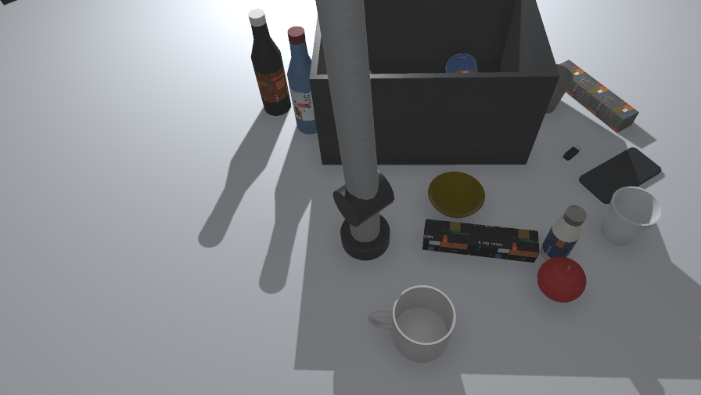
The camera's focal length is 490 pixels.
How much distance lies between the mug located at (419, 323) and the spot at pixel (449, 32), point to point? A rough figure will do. 628 mm
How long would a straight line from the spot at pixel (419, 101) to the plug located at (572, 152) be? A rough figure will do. 348 mm
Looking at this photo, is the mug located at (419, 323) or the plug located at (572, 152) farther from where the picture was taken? the plug
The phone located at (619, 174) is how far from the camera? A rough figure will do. 919 mm
